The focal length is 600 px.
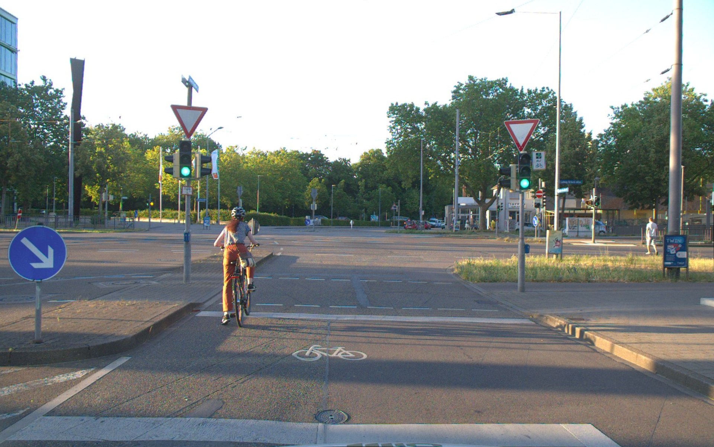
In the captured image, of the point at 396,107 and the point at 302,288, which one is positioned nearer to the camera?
the point at 302,288

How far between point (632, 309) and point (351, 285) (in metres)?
6.43

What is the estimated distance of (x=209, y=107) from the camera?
13990 millimetres

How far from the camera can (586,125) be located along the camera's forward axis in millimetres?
59762

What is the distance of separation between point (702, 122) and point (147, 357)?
253 feet

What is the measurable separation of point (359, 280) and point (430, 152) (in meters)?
53.2

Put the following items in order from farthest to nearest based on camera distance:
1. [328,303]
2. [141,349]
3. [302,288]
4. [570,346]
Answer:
[302,288] > [328,303] > [570,346] > [141,349]

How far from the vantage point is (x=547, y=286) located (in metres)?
15.1

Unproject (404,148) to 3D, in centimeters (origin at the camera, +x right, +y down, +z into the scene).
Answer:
(466, -757, 6702)

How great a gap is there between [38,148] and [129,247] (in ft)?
143

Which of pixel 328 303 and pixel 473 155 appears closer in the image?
pixel 328 303

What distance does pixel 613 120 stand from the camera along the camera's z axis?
7314cm

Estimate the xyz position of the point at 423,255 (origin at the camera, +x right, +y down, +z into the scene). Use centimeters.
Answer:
(260, 146, 2602)

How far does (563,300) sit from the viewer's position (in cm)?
1242

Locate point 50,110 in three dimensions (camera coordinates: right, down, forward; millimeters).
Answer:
(-36704, -12244, 70547)

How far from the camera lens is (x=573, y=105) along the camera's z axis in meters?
60.3

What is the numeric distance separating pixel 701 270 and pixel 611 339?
1214 centimetres

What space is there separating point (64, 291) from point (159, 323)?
19.5 ft

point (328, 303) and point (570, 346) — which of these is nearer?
point (570, 346)

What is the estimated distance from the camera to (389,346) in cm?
771

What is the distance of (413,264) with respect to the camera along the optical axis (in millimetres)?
21270

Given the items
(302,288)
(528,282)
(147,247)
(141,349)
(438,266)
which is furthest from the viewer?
(147,247)

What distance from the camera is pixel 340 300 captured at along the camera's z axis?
473 inches
